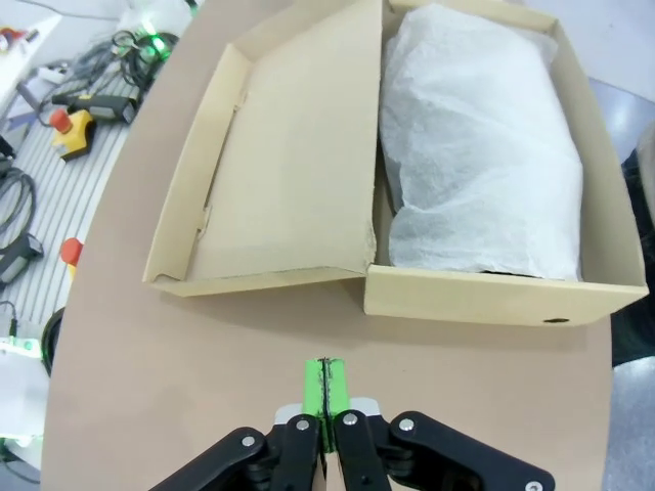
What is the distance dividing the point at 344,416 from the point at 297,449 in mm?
18

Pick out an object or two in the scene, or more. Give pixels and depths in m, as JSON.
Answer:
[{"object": "box wall", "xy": [491, 297], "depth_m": 0.236}, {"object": "red stop button", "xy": [71, 134], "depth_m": 0.590}]

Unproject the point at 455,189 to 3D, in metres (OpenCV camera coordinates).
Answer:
(0.096, -0.049, 0.263)

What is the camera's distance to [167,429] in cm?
30.3

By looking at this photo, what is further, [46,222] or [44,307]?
[46,222]

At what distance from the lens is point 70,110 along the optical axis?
0.63 metres

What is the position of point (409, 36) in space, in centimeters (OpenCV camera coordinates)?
(8.9, -23.4, 34.4)

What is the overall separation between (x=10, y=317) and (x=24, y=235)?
0.15 meters

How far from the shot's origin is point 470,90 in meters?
0.29

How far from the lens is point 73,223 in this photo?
1.839ft

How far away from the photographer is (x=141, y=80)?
2.125ft

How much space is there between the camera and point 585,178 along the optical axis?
0.28m

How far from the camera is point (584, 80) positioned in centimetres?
26.9

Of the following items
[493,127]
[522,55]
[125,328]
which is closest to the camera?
[493,127]

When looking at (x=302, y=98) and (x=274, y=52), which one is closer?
(x=302, y=98)

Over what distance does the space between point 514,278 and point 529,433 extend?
177 mm

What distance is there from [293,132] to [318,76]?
0.07 m

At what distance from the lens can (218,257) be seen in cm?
33.8
